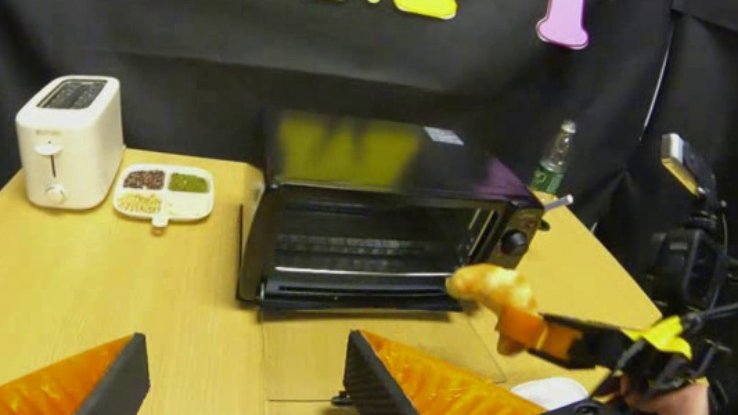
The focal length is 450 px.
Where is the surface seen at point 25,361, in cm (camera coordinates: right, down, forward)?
(-30.6, 18.2, 30.2)

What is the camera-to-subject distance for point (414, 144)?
53.4cm

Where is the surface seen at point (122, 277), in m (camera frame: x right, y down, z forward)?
(-0.276, 0.099, 0.446)

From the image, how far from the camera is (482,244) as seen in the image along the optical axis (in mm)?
502

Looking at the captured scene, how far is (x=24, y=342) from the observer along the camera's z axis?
0.319m

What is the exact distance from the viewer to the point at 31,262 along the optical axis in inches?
15.99

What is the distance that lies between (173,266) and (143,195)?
156mm

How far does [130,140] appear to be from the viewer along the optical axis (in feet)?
2.446

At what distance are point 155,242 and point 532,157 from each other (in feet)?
2.858

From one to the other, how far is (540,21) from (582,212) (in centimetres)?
62.2

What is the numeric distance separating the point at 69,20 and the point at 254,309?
2.102ft

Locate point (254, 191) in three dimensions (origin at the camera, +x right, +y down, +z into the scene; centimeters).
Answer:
(-11.7, -1.8, 44.2)

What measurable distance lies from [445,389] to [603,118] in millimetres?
1118

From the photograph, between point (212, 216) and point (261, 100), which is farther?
point (261, 100)

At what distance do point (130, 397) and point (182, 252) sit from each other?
43.3 centimetres

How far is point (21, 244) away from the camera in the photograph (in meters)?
0.423

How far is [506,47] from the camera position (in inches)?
33.62

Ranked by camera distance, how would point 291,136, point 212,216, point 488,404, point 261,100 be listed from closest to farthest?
point 488,404 < point 291,136 < point 212,216 < point 261,100

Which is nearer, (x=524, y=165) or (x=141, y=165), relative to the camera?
(x=141, y=165)

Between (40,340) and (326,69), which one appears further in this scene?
(326,69)

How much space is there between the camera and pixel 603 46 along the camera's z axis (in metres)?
0.905

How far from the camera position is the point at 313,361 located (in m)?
0.430

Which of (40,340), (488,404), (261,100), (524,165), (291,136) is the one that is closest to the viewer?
(488,404)
